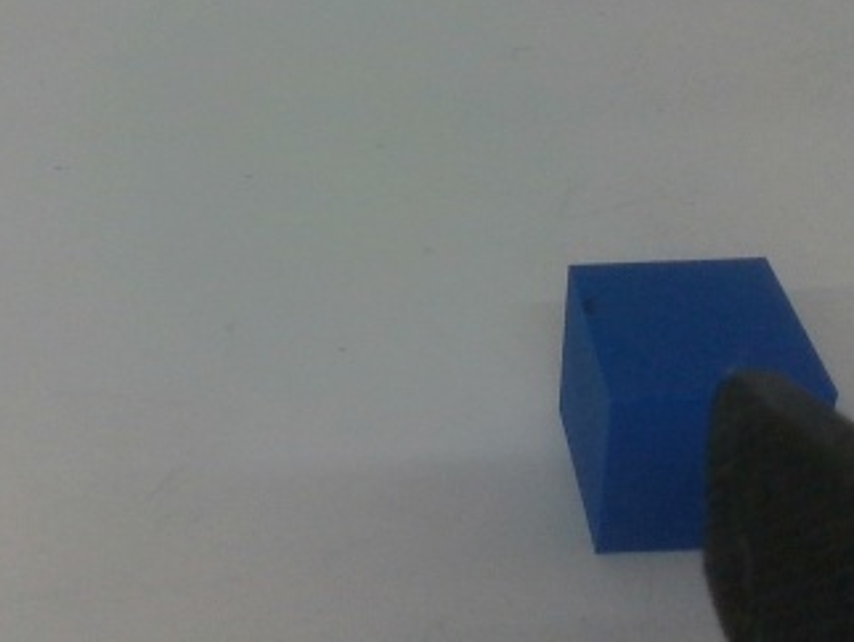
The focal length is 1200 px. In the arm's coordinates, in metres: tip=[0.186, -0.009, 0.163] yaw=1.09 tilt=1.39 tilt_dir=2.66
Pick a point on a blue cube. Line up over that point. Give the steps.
Blue cube: pixel (685, 391)
Spot straight below the gripper: below the picture
Gap right in the picture: about 0.077 m
Gap up in the picture: about 0.119 m
Picture right, in the arm's axes = (cos(yaw), sin(yaw)) = (cos(1.09), sin(1.09)) = (0.462, 0.887)
Picture up, in the arm's axes = (-sin(yaw), cos(yaw)) = (-0.887, 0.462)
Move = gap right * picture right + gap up * picture up = 0.077 * (0.462, 0.887) + 0.119 * (-0.887, 0.462) = (-0.070, 0.123) m
Goal = tip + move = (0.186, -0.009) + (-0.070, 0.123) = (0.116, 0.114) m
Length of the move = sqrt((-0.070)^2 + 0.123^2) = 0.142 m
Lined up before the move (within 0.02 m)? 0.142 >= 0.02, so no
